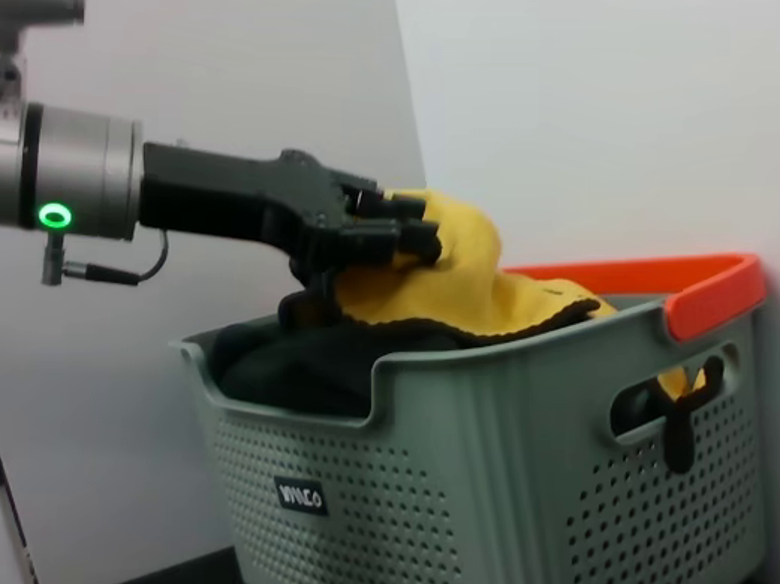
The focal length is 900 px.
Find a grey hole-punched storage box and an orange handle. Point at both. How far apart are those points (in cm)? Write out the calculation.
Grey hole-punched storage box: pixel (511, 550), depth ≈ 43.6 cm
Orange handle: pixel (710, 288), depth ≈ 48.4 cm
Difference in the image plane ≈ 16.9 cm
Depth difference = 48.4 - 43.6 = 4.8 cm
Straight-line distance = sqrt(difference in the image plane^2 + depth difference^2) = sqrt(16.9^2 + 4.8^2) = 17.6 cm
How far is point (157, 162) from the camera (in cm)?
42.3
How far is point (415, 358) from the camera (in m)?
0.425
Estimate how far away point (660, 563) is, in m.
0.486
